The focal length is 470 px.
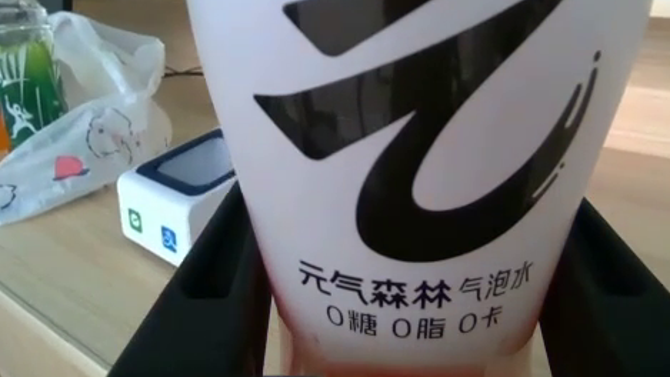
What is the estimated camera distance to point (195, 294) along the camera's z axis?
0.278 ft

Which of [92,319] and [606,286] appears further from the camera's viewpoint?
[92,319]

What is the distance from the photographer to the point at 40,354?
35.1 cm

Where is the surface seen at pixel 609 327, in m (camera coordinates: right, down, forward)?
(0.042, 0.021, 0.070)

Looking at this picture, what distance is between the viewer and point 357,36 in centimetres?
5.2

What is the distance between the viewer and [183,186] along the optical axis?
34.4 centimetres

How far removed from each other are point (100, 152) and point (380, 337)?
0.450m

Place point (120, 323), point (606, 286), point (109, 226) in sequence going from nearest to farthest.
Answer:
point (606, 286) < point (120, 323) < point (109, 226)

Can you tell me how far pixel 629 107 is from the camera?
0.493 m

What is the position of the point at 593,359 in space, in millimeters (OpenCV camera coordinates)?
(41, 27, 73)

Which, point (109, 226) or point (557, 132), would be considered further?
point (109, 226)

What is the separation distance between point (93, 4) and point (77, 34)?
40.6 cm

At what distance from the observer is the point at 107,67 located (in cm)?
52.6

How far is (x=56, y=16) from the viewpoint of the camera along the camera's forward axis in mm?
577

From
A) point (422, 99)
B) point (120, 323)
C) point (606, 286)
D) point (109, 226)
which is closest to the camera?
point (422, 99)

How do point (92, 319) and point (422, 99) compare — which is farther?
point (92, 319)

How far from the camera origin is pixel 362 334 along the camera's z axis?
0.263ft

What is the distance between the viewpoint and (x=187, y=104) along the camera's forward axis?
742mm

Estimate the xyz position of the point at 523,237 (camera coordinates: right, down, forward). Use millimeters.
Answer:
(28, 7, 69)

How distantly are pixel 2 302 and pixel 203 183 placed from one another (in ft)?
0.551

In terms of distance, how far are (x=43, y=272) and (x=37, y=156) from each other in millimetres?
131

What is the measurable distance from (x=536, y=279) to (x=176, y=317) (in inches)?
2.34

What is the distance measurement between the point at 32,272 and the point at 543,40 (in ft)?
1.344
